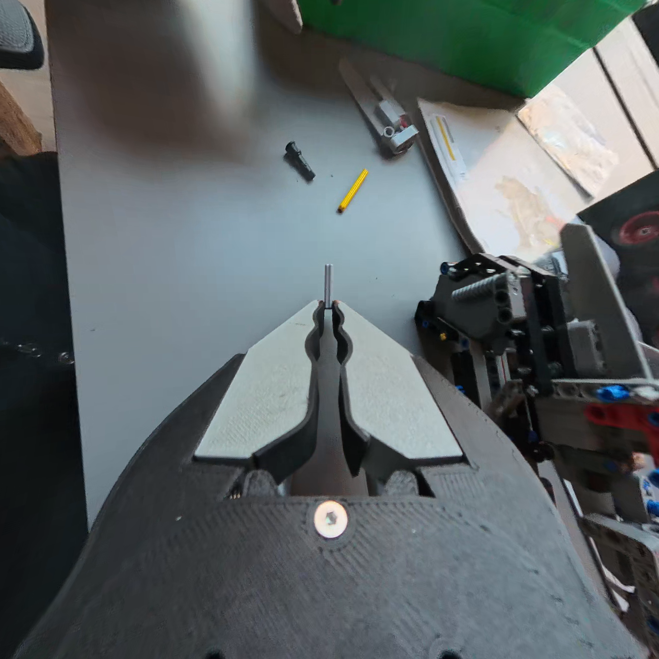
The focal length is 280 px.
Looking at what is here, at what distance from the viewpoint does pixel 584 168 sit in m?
0.29

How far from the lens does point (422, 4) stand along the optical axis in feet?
0.66

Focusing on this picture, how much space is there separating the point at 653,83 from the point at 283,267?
0.67 metres

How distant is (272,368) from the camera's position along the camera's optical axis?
0.09 meters

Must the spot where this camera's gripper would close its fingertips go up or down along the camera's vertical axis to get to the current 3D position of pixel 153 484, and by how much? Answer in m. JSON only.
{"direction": "down", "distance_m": 0.047}

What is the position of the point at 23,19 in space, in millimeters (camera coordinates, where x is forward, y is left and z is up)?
(233, 258, 262)

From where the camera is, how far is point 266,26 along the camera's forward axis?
199mm

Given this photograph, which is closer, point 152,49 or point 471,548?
point 471,548

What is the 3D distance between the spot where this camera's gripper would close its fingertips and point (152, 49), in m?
0.19

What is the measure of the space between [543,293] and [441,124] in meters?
0.17

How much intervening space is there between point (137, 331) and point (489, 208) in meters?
0.25

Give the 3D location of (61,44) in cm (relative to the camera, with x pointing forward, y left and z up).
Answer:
(14.8, 14.4, 15.3)

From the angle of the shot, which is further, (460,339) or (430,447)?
(460,339)

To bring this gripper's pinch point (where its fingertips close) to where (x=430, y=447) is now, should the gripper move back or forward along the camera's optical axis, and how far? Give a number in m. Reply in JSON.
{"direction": "back", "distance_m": 0.086}

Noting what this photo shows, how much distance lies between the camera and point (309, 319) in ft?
0.38

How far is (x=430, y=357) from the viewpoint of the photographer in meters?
0.17

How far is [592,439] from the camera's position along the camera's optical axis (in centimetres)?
11.8

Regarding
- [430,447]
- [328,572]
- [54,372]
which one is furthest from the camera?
[54,372]

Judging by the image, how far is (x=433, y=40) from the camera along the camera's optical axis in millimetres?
226

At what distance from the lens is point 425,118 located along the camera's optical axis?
213mm

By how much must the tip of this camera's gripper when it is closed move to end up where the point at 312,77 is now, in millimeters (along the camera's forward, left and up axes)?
(48, 12, 169)

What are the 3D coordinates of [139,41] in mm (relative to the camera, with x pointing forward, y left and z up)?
(164, 112, 170)

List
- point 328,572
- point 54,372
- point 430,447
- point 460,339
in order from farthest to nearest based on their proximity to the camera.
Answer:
1. point 460,339
2. point 54,372
3. point 430,447
4. point 328,572

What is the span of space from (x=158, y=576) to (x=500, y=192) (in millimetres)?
289

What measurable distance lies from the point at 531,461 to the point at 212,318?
6.74 inches

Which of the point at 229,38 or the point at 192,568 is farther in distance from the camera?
the point at 229,38

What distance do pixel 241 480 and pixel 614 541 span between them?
14.5 cm
